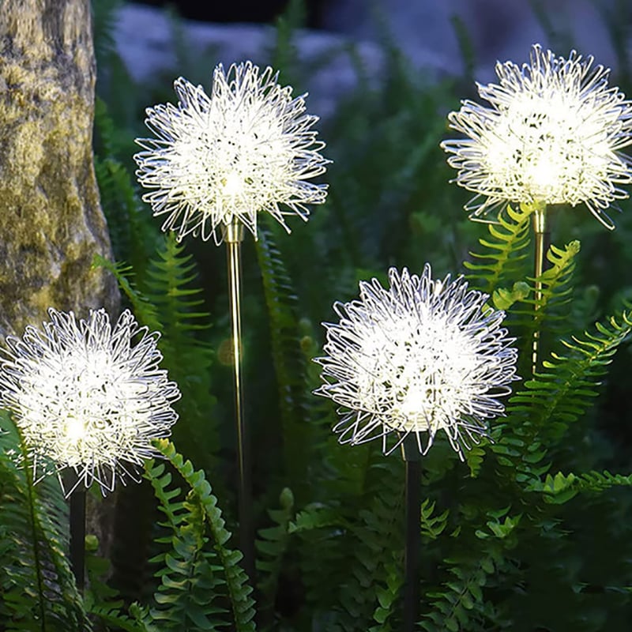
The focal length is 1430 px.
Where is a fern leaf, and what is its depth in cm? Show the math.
Position in the image: (287, 359)
Edges: (265, 227), (301, 497)
Size in pixels = √((301 − 265)² + (497 − 227)²) = 272 px
True size ≈ 24.9 cm
Distance from the camera = focal length × true size ÷ size in pixels = 1430 × 24.9 ÷ 272 = 130.9 cm
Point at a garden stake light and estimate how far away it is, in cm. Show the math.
Position in the image: (233, 188)
Edges: (229, 69), (253, 575)
Size in pixels = √((253 − 229)² + (575 − 69)²) = 507 px
True size ≈ 38.8 cm
Distance from the camera = focal length × true size ÷ size in pixels = 1430 × 38.8 ÷ 507 = 109.4 cm
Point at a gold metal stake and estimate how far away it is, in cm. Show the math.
Position in the image: (242, 438)
Edges: (233, 220), (252, 577)
Size in pixels = √((252 − 233)² + (577 − 220)²) = 358 px
True size ≈ 28.3 cm
Distance from the camera = focal length × true size ÷ size in pixels = 1430 × 28.3 ÷ 358 = 113.0 cm
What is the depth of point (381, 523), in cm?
115.0
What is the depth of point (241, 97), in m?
1.109
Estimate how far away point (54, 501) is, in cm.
104.3
